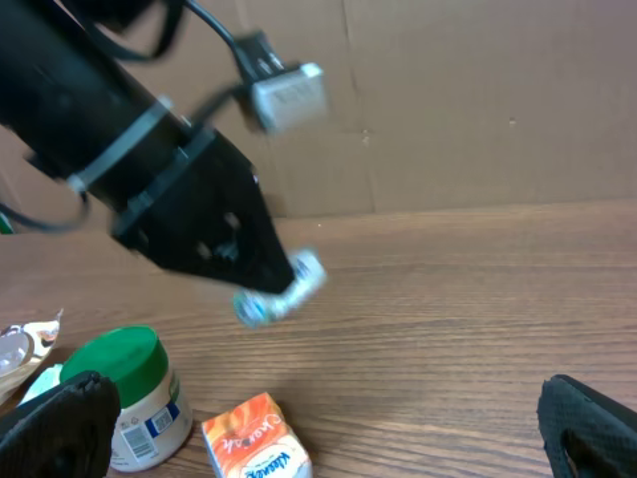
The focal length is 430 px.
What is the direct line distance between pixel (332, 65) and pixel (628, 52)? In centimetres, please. Best guess: 35cm.
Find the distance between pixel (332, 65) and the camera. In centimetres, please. I'd say 58cm.
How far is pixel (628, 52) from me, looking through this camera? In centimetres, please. Depth: 46cm.
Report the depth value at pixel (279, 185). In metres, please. The camera is 0.69m from pixel (279, 185).
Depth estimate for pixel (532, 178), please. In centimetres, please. 56cm, roughly.
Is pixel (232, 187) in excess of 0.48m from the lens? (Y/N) N
